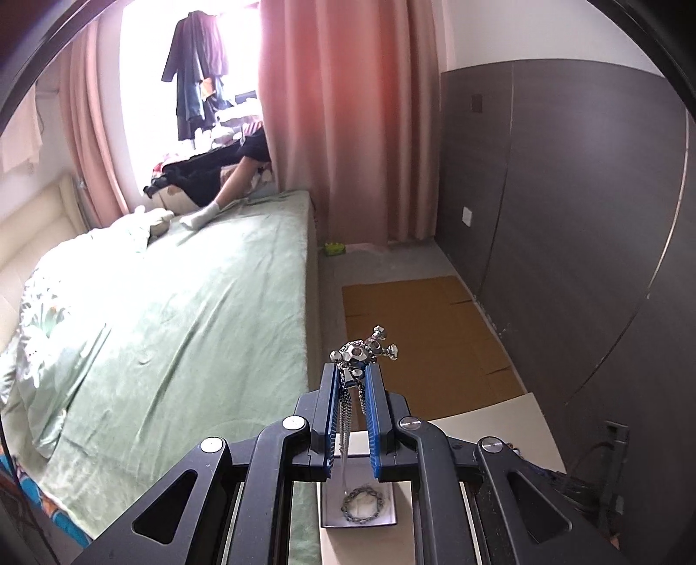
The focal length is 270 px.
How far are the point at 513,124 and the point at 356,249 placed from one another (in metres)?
1.245

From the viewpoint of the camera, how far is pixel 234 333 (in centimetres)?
62.9

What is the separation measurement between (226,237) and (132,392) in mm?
769

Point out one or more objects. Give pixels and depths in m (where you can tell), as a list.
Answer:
- open black box (393, 519): 0.275 m
- green-sheeted bed (182, 330): 0.640 m
- silver necklace (363, 353)

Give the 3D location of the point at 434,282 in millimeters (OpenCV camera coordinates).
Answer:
(469, -108, 1444)

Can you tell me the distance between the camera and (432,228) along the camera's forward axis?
1.691 meters

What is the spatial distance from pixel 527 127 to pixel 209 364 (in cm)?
123.5

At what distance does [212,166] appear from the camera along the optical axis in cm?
139.4

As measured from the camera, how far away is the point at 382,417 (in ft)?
0.261

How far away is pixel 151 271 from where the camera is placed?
921 millimetres

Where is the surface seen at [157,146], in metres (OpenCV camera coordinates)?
(-1.444, -1.167, 1.360)

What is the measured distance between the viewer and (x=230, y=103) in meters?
1.503

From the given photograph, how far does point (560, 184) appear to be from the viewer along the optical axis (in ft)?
1.937

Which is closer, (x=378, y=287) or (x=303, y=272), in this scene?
(x=303, y=272)

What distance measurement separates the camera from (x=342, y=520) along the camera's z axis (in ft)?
0.991

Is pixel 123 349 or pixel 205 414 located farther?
pixel 123 349

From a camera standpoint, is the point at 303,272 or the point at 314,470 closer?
the point at 314,470

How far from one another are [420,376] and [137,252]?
1454mm
